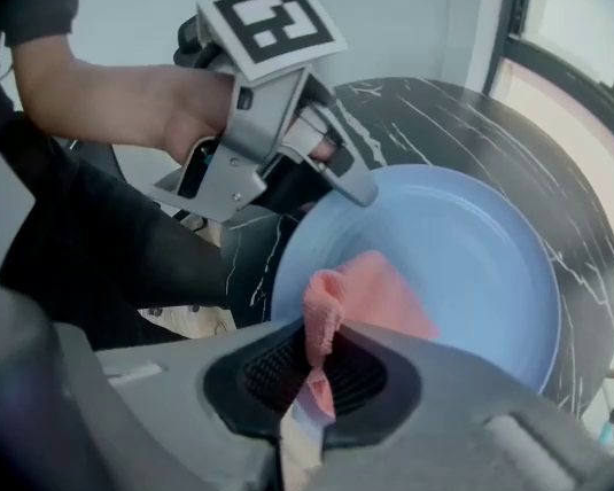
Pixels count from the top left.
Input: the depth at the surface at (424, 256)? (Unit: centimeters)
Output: ~14.0 cm
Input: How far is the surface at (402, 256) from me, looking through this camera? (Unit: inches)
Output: ~5.7 in
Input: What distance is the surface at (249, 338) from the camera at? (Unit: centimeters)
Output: ~7.4 cm
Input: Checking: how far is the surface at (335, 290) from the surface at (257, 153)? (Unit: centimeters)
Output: ~9.9 cm
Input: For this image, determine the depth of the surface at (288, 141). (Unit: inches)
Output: ~3.9 in
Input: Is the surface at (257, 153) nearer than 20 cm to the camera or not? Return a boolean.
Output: True
